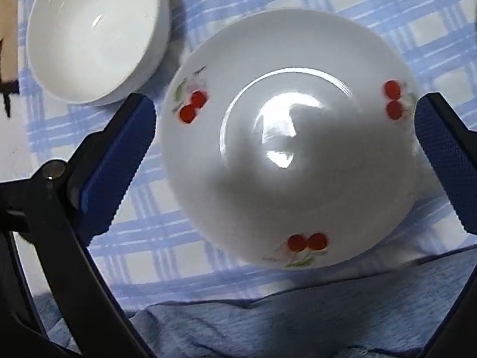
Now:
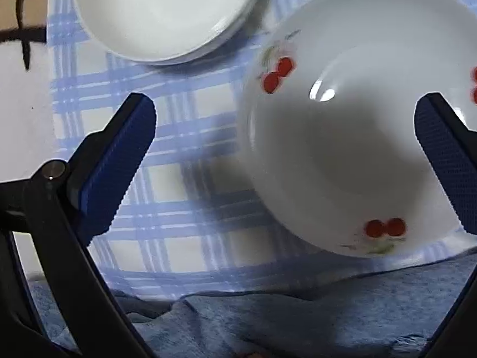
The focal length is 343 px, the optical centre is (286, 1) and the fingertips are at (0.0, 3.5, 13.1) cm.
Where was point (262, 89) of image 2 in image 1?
[179, 120]
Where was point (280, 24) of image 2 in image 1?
[186, 63]
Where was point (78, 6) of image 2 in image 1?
[31, 63]
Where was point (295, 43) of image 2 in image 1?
[204, 77]
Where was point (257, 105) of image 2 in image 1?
[177, 135]
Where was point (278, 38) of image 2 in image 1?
[185, 75]
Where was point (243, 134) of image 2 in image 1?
[167, 161]
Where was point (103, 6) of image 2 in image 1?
[52, 61]
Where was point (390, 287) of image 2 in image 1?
[322, 299]
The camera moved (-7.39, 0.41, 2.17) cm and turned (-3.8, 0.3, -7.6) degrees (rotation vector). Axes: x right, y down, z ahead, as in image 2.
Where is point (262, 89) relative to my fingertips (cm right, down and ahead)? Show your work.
In image 1: (179, 120)
Lens distortion: too large to triangulate
Depth by eye ≈ 21.6 cm
Right of the camera ≈ -1.6 cm
Down from the camera ≈ 5.7 cm
From the fingertips = (right, down, depth) - fingertips = (-1.6, 5.7, 21.6) - (0.0, 3.5, 13.1) = (-1.6, 2.2, 8.5) cm
Is that point where the fingertips would close? no
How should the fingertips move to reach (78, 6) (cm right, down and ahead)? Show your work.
In image 1: (31, 63)
Lens distortion: too large to triangulate
Depth by eye ≈ 19.8 cm
Right of the camera ≈ -13.8 cm
Down from the camera ≈ 0.3 cm
From the fingertips = (right, down, depth) - fingertips = (-13.8, 0.3, 19.8) - (0.0, 3.5, 13.1) = (-13.8, -3.2, 6.7) cm
Is that point where the fingertips would close? no
